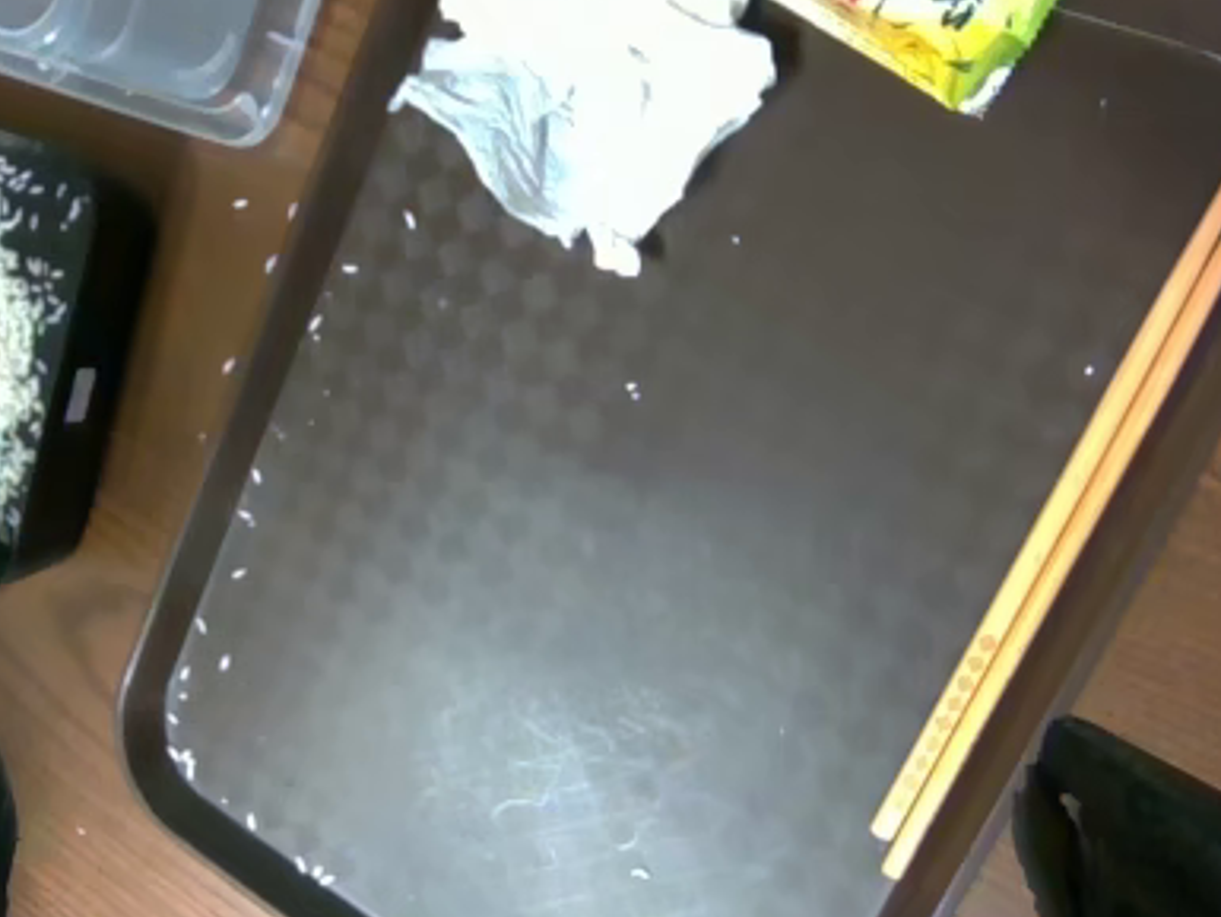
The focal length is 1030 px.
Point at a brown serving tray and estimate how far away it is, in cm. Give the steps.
Pixel: (540, 671)
Opposite edges: (278, 290), (1122, 606)
Size in the image = sqrt((1122 - 278)^2 + (606 - 290)^2) = 901 px
True size: about 30.7 cm
Distance = focal length * true size / size in the image = 1030 * 30.7 / 901 = 35.1 cm
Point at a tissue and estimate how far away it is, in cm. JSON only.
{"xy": [604, 74], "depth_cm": 32.7}
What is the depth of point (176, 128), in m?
0.422
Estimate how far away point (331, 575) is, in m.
0.400
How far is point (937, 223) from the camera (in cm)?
31.7
